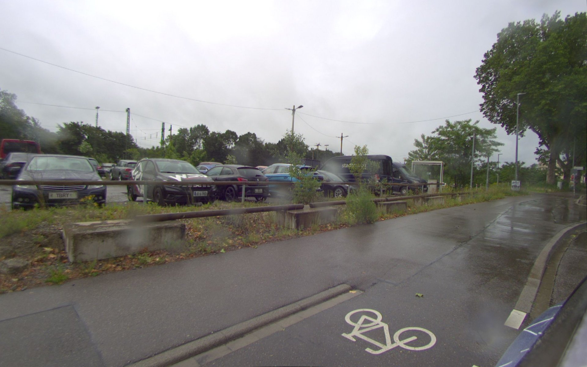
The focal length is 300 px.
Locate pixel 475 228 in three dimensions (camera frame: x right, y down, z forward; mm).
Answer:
(4876, 1220, 7940)

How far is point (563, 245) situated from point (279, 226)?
6.50 meters

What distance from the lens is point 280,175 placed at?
541 inches

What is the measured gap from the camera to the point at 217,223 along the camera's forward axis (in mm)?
6752

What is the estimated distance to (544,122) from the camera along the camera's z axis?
41.5 m

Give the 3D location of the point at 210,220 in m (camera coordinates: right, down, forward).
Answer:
(-1.77, 0.87, 6.84)

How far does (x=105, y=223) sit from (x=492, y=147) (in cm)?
3146

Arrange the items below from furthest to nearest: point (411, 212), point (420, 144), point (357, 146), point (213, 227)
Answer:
point (420, 144) → point (357, 146) → point (411, 212) → point (213, 227)

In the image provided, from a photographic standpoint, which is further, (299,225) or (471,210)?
(471,210)

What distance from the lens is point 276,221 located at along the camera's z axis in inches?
286

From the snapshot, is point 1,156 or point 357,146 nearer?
point 357,146

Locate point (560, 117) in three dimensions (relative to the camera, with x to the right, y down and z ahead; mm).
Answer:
(36566, -8138, 40984)

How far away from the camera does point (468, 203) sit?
14.5 meters

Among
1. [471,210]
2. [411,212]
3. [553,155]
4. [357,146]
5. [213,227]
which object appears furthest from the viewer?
[553,155]

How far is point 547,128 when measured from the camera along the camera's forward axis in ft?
137

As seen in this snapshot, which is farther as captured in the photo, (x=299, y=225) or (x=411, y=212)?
(x=411, y=212)

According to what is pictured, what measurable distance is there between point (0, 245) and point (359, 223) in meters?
6.97

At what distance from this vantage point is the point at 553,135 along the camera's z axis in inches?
1684

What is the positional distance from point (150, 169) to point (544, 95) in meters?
45.4

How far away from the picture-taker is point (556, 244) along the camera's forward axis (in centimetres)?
650

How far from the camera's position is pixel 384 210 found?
9.60m

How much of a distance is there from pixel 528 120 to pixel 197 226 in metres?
56.1

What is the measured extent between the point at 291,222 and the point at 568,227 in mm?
8220
